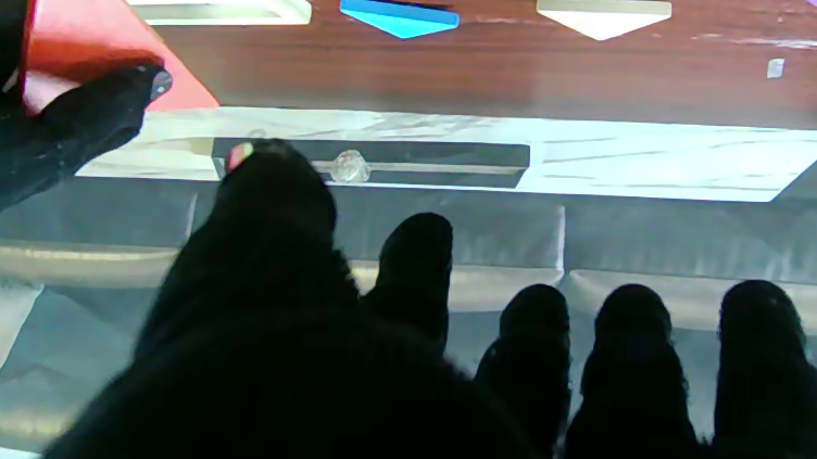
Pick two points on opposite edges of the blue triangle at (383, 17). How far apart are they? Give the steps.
Physical size ≈ 6.0 cm
Edge pixels: (345, 13), (454, 27)
Size in pixels = √((454 − 345)² + (27 − 13)²) = 110 px
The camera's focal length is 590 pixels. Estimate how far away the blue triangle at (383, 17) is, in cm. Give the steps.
Distance from the camera = focal length × physical size ÷ size in pixels = 590 × 6.0 ÷ 110 = 32.2 cm
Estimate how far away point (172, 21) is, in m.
0.342
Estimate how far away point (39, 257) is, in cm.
73.9
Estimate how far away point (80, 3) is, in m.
0.250
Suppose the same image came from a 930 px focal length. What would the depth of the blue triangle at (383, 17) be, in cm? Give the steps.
Distance from the camera = focal length × physical size ÷ size in pixels = 930 × 6.0 ÷ 110 = 50.7 cm
